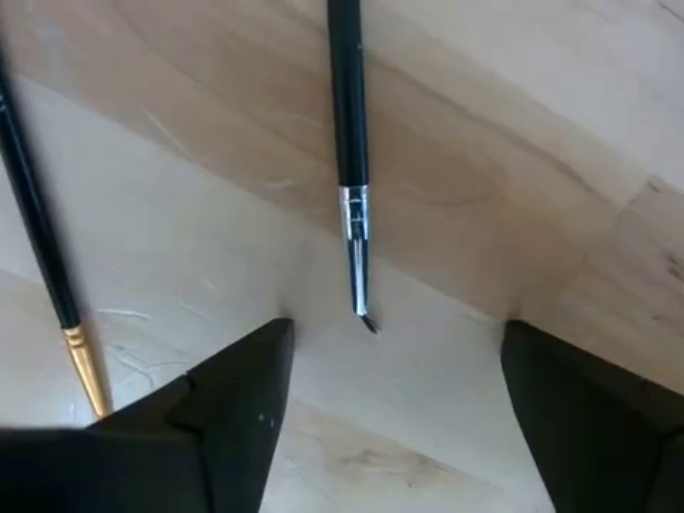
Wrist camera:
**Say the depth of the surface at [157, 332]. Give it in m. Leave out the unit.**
0.115

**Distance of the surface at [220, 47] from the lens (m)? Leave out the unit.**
0.089

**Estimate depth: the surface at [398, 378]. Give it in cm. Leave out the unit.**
11.6

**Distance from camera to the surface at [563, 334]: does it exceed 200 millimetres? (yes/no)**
no

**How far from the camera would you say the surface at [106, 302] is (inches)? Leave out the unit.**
4.4

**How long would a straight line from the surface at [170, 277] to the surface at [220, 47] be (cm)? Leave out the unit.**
5.2

